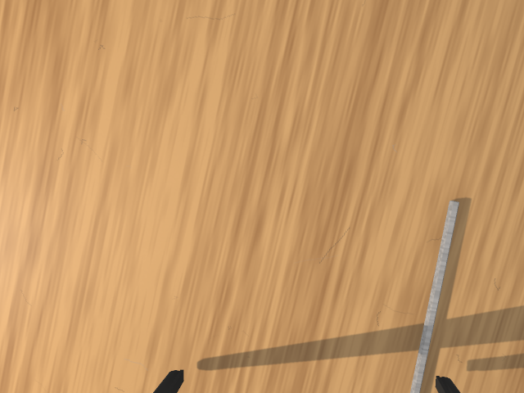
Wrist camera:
> Estimate the left/right move needed to align the gripper with pixel (63, 38). Answer in centimeters. Format: JSON Use signs: + is right.
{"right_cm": -8.1}
> Tell me the sideways distance I'd have to cover to line up with the driver bit @ (435, 295). Answer in centimeters. Format: JSON Use signs: + is right.
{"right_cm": 4.4}
> Left of the end effector or right of it, where's pixel (514, 363)? Format: JSON
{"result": "right"}
> For the fingertips to meet pixel (510, 332), what sideways, vertical and forward/back shift is required in centimeters? Format: JSON Use signs: + is right and up and forward.
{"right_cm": 7.2, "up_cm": 1.3, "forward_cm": 0.8}
> What's the forward offset of pixel (63, 38) from the fingertips along the tool axis in centimeters? Format: JSON
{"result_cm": 0.5}
> What is the projected distance from the fingertips to pixel (514, 363) along the approach direction in centimeters? Format: JSON
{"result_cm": 0.8}
